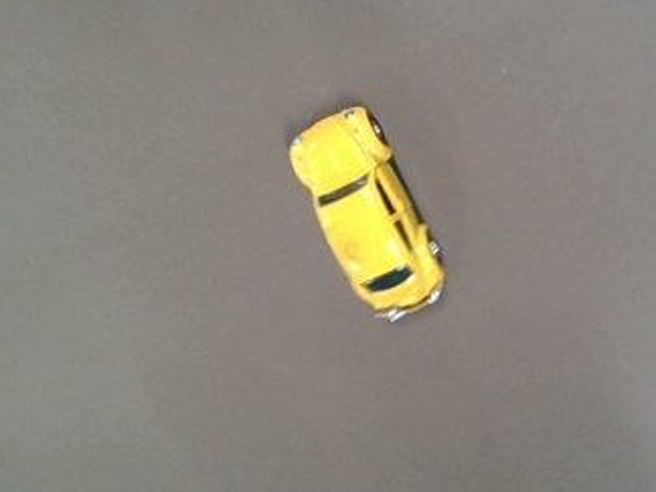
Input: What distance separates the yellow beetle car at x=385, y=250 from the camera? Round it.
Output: That's 15 in.
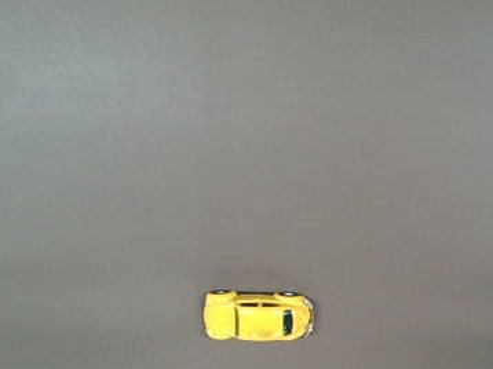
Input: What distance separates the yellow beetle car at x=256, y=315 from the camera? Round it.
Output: That's 20 in.
